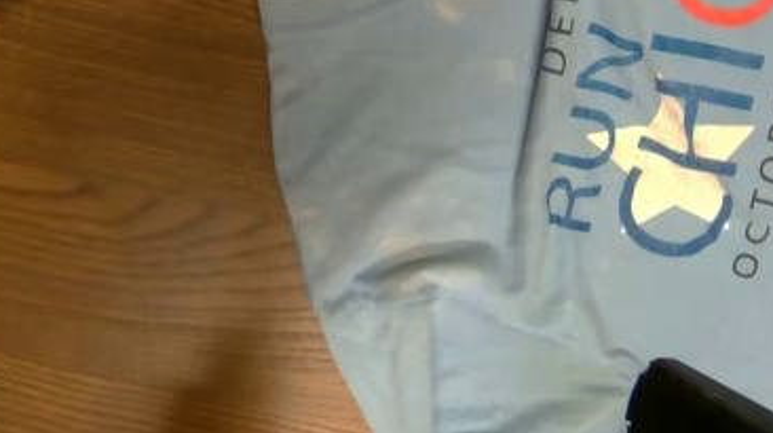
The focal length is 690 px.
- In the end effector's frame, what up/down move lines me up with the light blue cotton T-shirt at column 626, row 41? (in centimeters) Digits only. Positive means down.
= 3.1
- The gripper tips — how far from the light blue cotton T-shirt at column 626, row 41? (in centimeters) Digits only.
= 29.5
